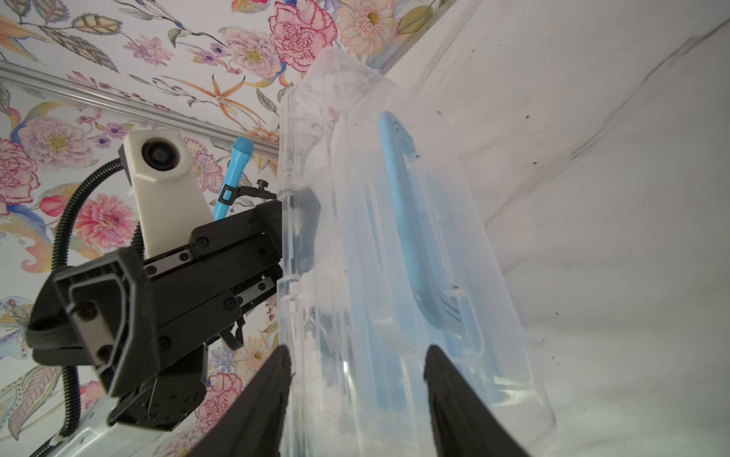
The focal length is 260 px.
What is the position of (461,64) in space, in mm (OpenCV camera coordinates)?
(145, -191, 345)

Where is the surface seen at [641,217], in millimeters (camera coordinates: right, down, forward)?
(207, 1, 185)

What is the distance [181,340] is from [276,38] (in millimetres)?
524

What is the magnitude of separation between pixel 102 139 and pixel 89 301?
2.599 feet

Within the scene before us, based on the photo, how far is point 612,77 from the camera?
0.686 feet

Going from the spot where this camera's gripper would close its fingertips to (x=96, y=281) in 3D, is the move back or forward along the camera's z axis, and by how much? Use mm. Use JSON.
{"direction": "forward", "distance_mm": 19}

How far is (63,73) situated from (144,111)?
6.31 inches

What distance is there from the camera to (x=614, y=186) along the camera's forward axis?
0.652 feet

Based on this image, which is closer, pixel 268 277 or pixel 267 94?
pixel 268 277

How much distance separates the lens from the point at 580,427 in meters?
0.196

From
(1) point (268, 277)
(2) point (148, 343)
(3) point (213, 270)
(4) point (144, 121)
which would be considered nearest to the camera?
(2) point (148, 343)

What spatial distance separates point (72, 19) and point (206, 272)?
2.117 feet

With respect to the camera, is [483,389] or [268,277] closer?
[483,389]

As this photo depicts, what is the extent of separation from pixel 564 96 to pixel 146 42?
71.8cm

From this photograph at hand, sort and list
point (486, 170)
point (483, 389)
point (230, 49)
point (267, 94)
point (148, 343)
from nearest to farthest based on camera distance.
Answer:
point (148, 343)
point (483, 389)
point (486, 170)
point (230, 49)
point (267, 94)

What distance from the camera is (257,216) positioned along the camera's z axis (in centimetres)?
21.2

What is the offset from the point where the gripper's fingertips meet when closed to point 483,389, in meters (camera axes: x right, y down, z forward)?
(0.084, 0.053, 0.069)

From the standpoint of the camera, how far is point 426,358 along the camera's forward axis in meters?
0.094

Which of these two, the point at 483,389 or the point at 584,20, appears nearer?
the point at 483,389

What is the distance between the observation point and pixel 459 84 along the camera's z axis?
34.4 centimetres

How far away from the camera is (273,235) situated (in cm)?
20.8

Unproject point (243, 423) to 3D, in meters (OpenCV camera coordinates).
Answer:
(-0.027, 0.046, 0.061)

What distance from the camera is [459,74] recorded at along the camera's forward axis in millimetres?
348

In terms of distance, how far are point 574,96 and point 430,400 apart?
0.274 metres

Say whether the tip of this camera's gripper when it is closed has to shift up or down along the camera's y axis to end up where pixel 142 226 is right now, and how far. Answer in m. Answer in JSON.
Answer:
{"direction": "up", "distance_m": 0.043}

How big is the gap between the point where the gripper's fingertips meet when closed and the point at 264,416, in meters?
0.034

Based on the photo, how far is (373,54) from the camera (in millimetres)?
522
